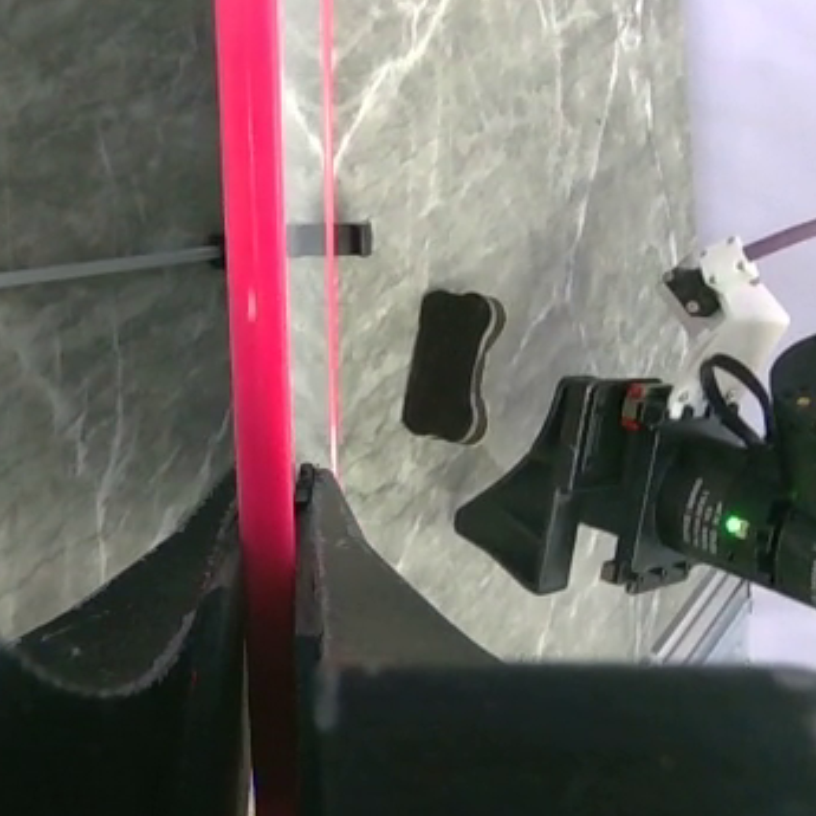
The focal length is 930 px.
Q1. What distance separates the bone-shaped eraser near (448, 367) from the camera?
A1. The bone-shaped eraser near (448, 367) sits about 44.0 centimeters away.

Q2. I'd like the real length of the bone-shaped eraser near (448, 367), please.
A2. About 7.1 centimeters.

